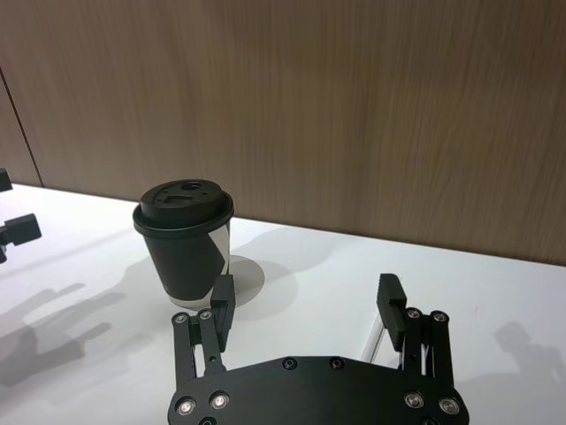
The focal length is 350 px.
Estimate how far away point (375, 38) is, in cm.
33.6
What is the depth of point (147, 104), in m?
0.456
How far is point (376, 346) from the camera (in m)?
0.290
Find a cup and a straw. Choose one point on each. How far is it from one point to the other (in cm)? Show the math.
Cup: at (187, 240), depth: about 28.6 cm
Straw: at (373, 338), depth: about 29.8 cm
Offset across the image: about 17.8 cm
Depth offset = 29.8 - 28.6 = 1.2 cm
Total distance = sqrt(offset across the image^2 + depth offset^2) = sqrt(17.8^2 + 1.2^2) = 17.8 cm
